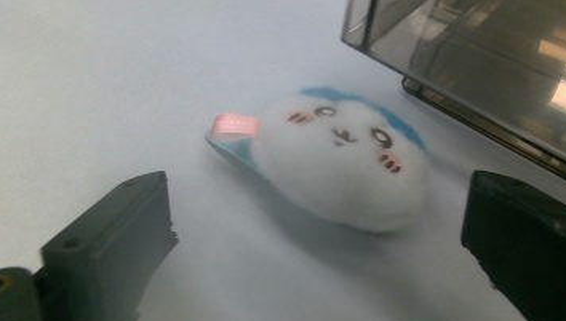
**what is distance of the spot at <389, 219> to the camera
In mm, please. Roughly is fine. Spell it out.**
one hundred eleven millimetres

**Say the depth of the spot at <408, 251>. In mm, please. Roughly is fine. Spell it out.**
one hundred twenty-five millimetres

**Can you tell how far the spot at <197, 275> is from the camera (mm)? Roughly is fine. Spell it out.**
one hundred seventeen millimetres

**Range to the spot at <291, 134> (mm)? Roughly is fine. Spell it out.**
one hundred sixteen millimetres

